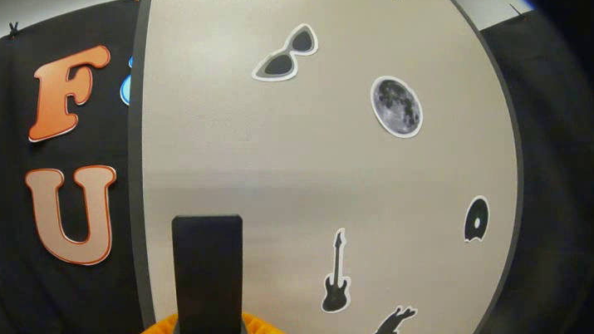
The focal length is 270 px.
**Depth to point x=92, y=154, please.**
21.4 inches

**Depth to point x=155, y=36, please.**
6.3 inches

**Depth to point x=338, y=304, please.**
7.2 inches

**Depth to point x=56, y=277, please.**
19.0 inches

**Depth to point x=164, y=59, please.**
6.3 inches

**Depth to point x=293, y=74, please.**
7.3 inches

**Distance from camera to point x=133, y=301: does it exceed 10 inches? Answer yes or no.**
yes

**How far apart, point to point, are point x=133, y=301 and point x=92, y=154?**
19.1 inches

